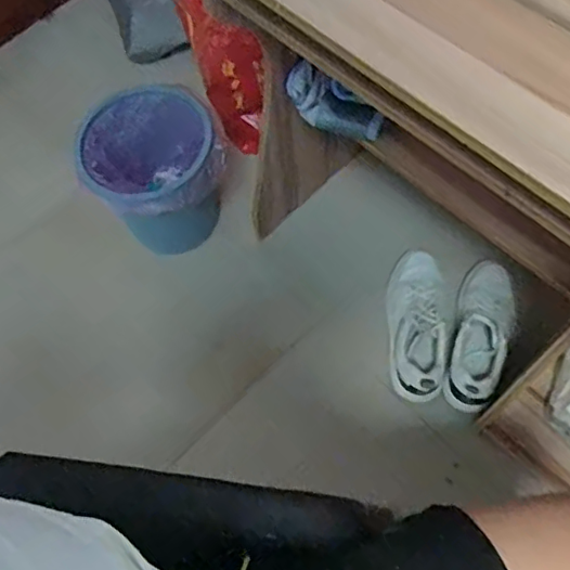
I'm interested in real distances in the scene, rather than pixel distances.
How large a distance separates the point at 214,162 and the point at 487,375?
1.970 ft

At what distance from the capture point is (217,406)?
3.915 feet

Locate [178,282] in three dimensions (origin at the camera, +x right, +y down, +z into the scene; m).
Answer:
(-0.208, -0.007, 1.198)

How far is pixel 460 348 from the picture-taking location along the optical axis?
1.10 meters

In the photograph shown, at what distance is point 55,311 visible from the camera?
1.16m

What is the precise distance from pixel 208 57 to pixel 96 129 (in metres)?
0.27

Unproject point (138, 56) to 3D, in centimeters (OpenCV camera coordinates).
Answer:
(-36.4, -56.7, 151.0)

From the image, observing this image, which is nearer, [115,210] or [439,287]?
[115,210]

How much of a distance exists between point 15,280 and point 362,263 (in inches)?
26.93

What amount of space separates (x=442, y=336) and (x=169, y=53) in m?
1.00

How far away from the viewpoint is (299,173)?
1256 millimetres

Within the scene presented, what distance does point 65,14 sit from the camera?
5.418 ft

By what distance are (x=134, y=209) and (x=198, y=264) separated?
22.4 cm

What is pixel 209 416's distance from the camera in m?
1.19

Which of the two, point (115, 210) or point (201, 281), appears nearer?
point (115, 210)

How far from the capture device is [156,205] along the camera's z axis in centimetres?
104.4

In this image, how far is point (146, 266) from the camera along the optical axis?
1.16 meters

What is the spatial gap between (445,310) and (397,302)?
90 mm

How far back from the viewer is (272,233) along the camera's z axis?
1.28 meters

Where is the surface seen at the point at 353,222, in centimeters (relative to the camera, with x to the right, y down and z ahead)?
(14.1, -12.9, 125.5)
